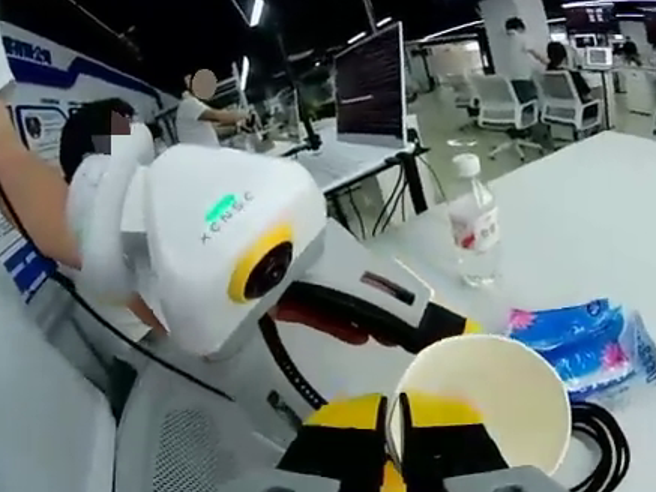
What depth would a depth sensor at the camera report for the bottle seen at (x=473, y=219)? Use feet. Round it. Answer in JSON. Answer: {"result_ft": 1}
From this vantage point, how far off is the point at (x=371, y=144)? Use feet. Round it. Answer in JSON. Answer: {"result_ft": 2}
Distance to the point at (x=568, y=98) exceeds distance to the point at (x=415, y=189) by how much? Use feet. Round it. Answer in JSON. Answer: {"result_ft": 4}
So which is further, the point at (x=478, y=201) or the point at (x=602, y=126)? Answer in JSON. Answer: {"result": "point at (x=602, y=126)"}
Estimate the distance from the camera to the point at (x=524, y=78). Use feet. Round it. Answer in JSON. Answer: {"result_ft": 8}
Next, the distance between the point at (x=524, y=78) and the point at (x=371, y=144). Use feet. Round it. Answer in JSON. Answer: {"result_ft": 9}
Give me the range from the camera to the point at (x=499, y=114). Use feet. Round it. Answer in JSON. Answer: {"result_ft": 8}
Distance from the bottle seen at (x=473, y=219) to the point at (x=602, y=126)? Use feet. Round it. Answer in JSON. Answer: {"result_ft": 11}
